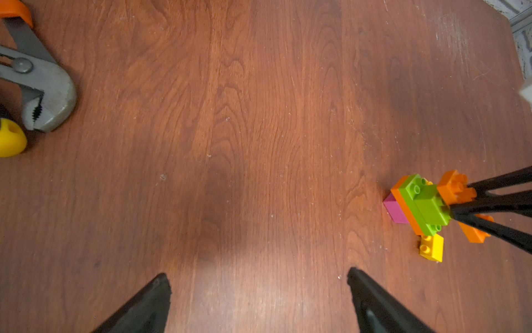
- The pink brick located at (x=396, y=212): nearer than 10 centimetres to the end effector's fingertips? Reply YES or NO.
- NO
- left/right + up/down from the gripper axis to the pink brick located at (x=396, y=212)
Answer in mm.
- 178 millimetres to the right / 68 millimetres down
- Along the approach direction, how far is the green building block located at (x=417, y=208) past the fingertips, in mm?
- 120 millimetres
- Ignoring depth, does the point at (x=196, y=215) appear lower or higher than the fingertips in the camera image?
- higher
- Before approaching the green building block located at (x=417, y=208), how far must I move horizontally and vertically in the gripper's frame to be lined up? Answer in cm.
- 18.8 centimetres to the right / 5.2 centimetres down
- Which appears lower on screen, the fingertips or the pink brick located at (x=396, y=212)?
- the fingertips
